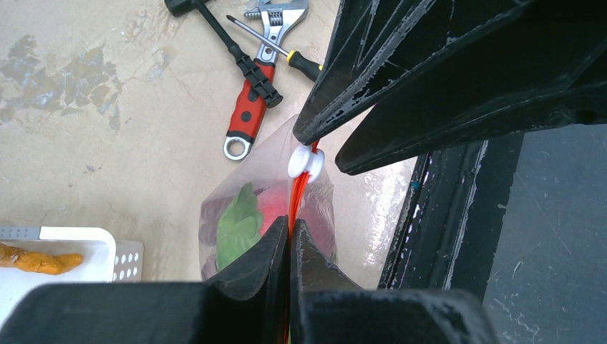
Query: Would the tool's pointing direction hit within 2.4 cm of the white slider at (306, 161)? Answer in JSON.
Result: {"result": false}
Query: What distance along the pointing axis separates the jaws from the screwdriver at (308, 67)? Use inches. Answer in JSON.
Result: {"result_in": 11.0}
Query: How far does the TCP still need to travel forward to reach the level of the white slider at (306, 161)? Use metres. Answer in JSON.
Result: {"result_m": 0.009}
